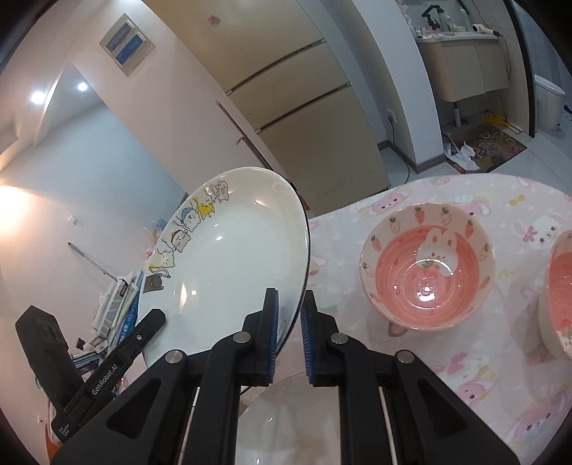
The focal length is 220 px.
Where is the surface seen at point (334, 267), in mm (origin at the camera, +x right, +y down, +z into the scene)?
(62, 35, 267)

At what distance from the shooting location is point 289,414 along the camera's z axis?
0.504 feet

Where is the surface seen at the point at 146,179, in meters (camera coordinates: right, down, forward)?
(-2.008, -0.866, 2.652)

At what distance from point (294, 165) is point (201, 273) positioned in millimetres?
995

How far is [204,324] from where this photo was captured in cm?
17.7

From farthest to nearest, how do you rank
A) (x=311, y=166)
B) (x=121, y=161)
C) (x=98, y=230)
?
(x=121, y=161), (x=98, y=230), (x=311, y=166)

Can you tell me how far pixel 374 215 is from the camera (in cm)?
28.3

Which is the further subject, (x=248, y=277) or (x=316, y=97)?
(x=316, y=97)

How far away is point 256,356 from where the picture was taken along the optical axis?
7.5 centimetres

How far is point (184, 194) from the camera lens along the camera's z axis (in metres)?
3.378

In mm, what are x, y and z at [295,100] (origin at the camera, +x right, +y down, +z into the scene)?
(51, -627, 856)

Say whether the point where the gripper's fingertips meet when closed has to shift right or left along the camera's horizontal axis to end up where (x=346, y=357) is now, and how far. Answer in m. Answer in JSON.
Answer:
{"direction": "right", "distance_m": 0.021}

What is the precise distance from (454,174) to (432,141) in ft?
0.806

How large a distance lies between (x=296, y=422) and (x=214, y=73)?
1123 millimetres

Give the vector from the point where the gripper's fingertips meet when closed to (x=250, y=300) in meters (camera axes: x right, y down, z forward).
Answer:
(-0.027, 0.010, 0.032)

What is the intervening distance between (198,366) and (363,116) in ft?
3.712

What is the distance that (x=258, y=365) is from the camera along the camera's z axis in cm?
7.1

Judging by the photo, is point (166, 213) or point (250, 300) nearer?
point (250, 300)

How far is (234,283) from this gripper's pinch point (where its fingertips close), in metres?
0.067

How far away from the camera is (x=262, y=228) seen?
18.2cm

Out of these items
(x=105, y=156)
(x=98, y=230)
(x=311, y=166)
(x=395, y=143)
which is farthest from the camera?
(x=105, y=156)

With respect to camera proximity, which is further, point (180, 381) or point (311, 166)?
point (311, 166)

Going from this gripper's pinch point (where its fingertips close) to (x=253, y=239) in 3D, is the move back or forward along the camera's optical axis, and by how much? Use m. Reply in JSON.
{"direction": "forward", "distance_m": 0.057}

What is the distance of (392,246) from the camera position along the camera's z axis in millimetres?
203

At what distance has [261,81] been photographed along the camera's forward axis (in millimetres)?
784

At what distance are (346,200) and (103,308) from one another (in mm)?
1303

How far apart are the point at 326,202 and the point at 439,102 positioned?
116.2cm
